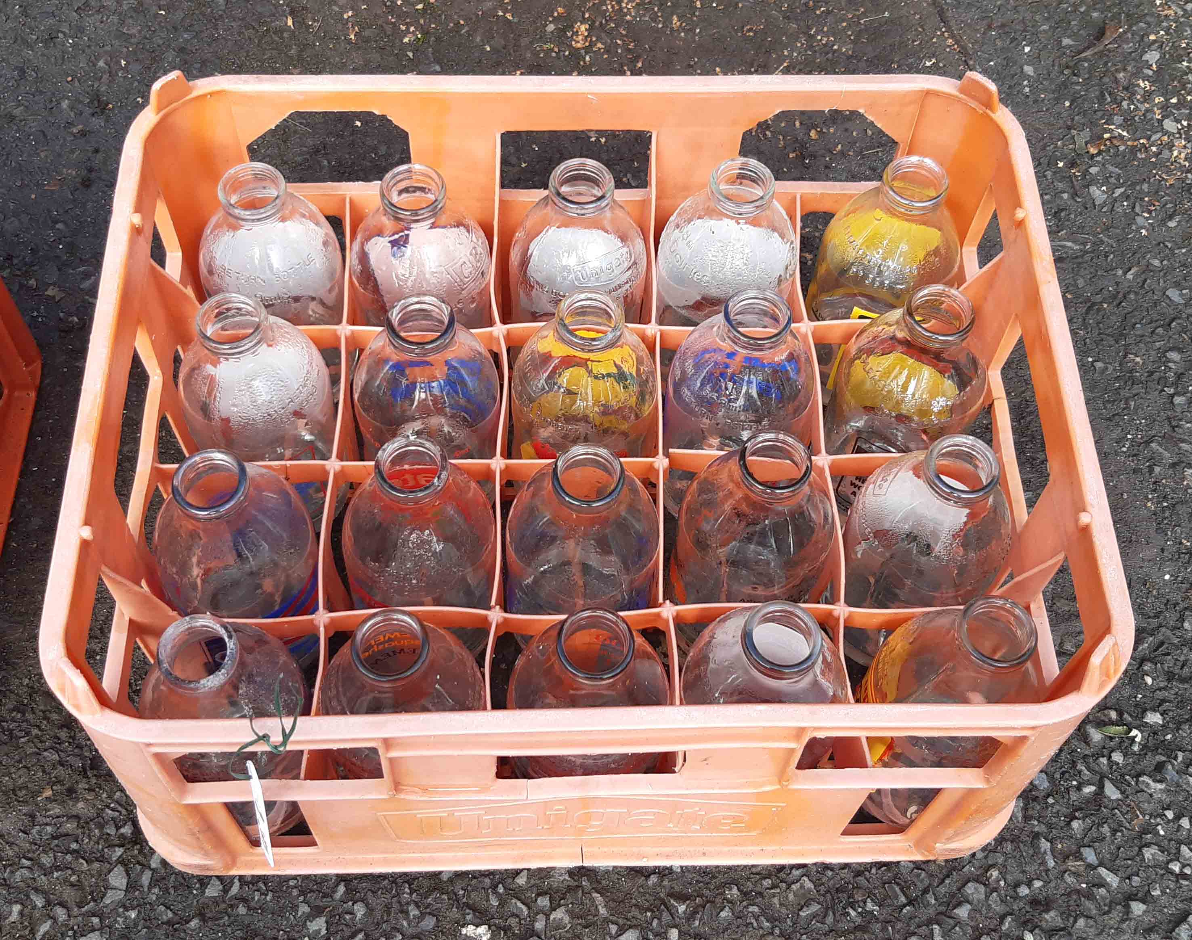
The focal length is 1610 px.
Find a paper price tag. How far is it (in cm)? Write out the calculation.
Pixel: (260, 813)
Edges: (249, 760), (271, 867)
Apparent size = √((271 − 249)² + (867 − 760)²) = 109 px
Actual size ≈ 4.4 cm
Distance = focal length × actual size ÷ apparent size = 1610 × 4.4 ÷ 109 = 65.0 cm
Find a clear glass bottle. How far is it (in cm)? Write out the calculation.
Pixel: (259, 390)
Edges: (202, 306), (337, 509)
Apparent size = √((337 − 202)² + (509 − 306)²) = 244 px
Actual size ≈ 11.4 cm
Distance = focal length × actual size ÷ apparent size = 1610 × 11.4 ÷ 244 = 75.2 cm
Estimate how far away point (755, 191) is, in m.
0.800
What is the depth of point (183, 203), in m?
0.822
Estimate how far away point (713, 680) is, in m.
0.697
